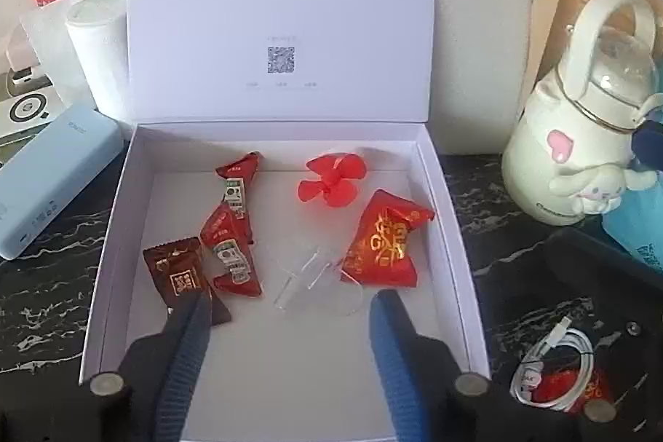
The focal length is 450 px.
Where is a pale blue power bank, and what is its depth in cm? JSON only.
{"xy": [44, 191], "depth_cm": 32.0}
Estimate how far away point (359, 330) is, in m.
0.285
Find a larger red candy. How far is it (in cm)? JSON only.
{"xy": [386, 245], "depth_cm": 30.1}
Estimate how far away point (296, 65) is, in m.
0.313
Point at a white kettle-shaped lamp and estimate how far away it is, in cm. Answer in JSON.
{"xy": [582, 125], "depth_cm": 26.1}
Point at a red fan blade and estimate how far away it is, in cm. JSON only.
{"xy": [335, 180], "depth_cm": 33.0}
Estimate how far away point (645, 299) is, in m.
0.085
